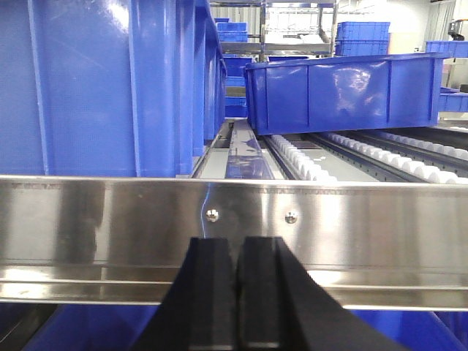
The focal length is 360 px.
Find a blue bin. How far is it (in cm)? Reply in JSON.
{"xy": [360, 91], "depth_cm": 84.3}
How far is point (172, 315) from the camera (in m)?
0.077
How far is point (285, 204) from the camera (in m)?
0.261
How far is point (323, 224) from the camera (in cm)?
26.4
